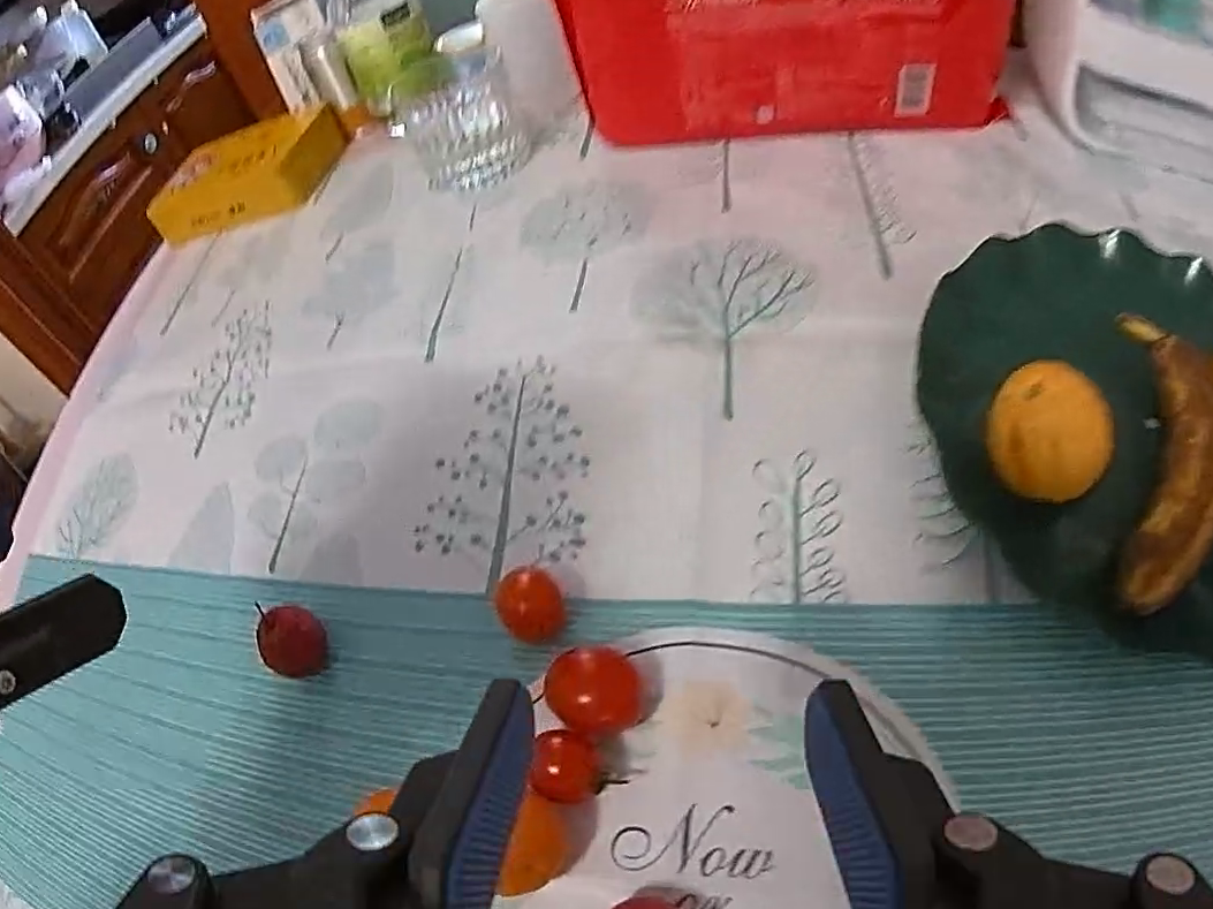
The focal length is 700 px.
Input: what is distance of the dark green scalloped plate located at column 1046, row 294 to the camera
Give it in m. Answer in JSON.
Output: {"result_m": 0.31}
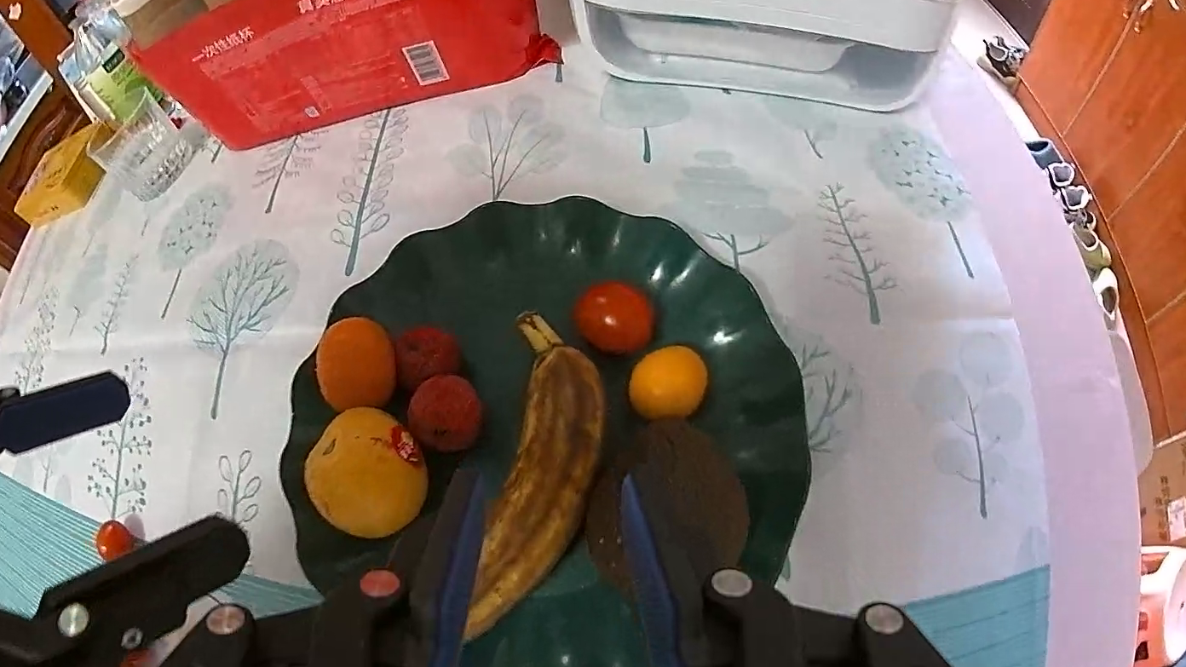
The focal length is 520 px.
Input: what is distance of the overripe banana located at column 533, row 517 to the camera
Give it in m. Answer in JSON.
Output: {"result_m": 0.19}
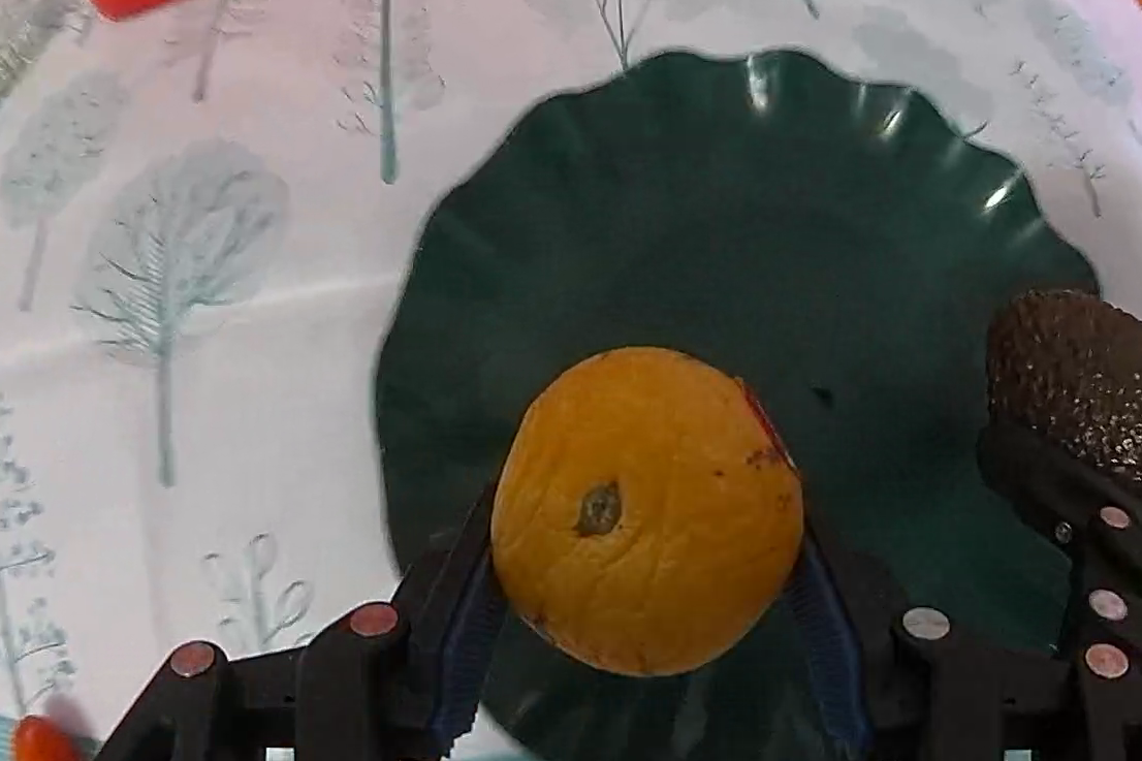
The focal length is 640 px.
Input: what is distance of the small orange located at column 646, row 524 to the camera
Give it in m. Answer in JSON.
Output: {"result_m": 0.08}
